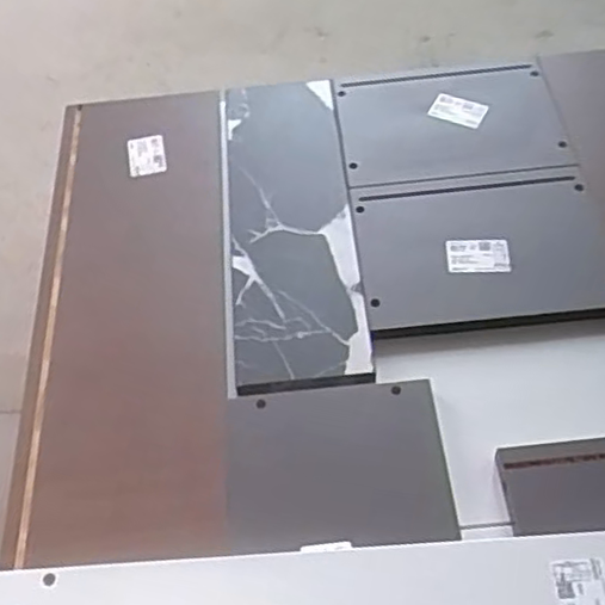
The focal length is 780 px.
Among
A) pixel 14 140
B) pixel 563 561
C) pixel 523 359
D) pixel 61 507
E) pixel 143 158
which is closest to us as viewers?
pixel 563 561

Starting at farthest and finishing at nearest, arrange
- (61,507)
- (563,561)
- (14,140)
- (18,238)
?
(14,140)
(18,238)
(61,507)
(563,561)

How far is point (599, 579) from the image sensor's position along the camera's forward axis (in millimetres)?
595

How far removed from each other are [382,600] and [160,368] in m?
0.300

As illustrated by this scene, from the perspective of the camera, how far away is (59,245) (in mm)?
841

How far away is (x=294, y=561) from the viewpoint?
0.615m

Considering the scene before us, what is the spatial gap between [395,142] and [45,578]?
1.914 feet

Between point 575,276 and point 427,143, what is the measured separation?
0.758 ft

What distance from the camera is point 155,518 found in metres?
0.655

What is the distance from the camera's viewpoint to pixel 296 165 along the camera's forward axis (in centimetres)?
88.6

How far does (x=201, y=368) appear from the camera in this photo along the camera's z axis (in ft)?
2.452

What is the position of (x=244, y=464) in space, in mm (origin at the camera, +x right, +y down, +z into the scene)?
(-51, 141, 681)

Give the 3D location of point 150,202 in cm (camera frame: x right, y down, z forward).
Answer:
(-17.1, -11.3, 88.0)

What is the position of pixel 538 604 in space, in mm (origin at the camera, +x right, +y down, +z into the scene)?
(174, 223, 585)

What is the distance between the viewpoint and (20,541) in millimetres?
652

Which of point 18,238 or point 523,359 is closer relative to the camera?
point 523,359

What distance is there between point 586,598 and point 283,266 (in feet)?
1.340

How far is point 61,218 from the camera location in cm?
86.0

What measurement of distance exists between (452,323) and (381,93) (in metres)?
0.340

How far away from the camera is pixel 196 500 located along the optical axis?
0.664 meters

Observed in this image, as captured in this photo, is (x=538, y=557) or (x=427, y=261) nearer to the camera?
(x=538, y=557)

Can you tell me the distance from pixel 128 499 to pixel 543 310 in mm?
427

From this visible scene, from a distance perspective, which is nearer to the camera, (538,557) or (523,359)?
(538,557)
